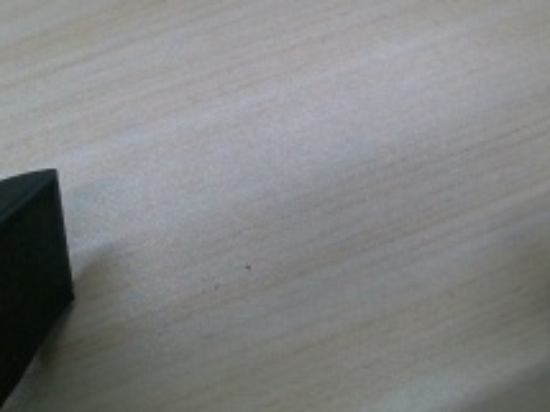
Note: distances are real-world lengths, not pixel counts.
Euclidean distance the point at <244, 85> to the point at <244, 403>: 7.5 cm
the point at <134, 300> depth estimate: 12.2 cm
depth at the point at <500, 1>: 15.1 cm
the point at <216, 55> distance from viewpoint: 14.4 cm
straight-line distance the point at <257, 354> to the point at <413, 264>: 4.0 cm
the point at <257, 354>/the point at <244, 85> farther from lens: the point at <244, 85>
